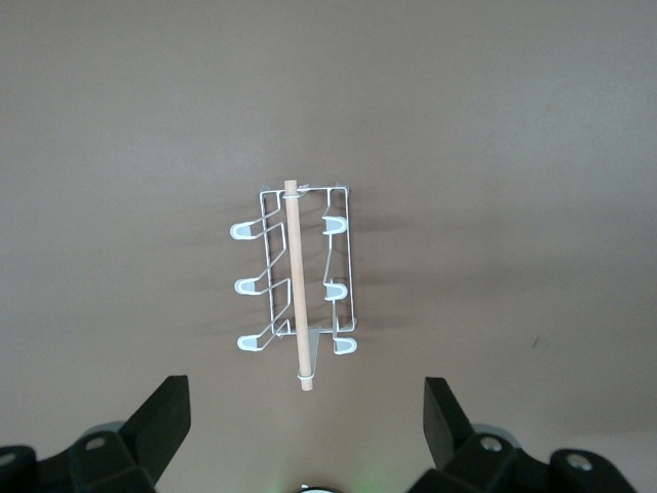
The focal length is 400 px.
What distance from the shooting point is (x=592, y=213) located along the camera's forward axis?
608mm

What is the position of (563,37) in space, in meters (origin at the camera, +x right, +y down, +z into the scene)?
(0.332, -0.306, 0.565)

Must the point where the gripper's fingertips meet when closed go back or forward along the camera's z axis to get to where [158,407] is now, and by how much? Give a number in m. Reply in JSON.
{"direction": "back", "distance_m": 0.039}

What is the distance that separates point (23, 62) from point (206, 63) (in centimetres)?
27.4

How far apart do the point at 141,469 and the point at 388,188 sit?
0.554 metres

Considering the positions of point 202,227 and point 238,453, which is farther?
point 238,453

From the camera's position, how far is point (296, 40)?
573mm

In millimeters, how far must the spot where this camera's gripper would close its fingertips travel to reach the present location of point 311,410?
553

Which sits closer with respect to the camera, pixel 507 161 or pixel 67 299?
pixel 507 161

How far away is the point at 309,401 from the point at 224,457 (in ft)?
0.618

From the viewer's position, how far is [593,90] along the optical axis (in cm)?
57.7

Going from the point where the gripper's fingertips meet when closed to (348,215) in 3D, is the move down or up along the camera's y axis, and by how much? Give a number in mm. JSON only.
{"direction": "up", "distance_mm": 117}

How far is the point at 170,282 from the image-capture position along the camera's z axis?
64.1cm

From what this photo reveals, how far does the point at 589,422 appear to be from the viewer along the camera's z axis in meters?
0.670

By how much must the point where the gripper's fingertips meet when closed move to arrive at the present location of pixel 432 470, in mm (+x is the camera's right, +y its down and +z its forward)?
(33, -13, -76)

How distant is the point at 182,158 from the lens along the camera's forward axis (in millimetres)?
606

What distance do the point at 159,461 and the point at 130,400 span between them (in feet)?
2.152

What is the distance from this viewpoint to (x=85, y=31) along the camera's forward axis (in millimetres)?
577

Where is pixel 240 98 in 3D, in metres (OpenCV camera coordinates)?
(-0.135, -0.227, 0.589)

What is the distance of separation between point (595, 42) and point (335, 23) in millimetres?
375

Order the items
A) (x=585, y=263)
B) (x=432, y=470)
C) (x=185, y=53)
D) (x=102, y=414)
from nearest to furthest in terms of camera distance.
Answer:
(x=432, y=470), (x=185, y=53), (x=585, y=263), (x=102, y=414)

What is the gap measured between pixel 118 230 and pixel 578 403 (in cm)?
80.8

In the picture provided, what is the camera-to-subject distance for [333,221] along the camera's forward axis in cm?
45.6

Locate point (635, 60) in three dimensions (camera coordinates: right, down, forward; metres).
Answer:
(0.438, -0.274, 0.569)

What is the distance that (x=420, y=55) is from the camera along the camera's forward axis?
0.573 meters

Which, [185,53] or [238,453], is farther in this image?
[238,453]

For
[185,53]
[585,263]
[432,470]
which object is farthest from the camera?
[585,263]
